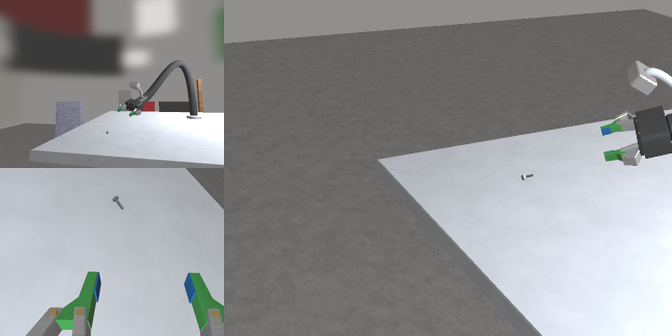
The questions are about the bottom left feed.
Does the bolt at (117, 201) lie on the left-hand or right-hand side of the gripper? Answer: left
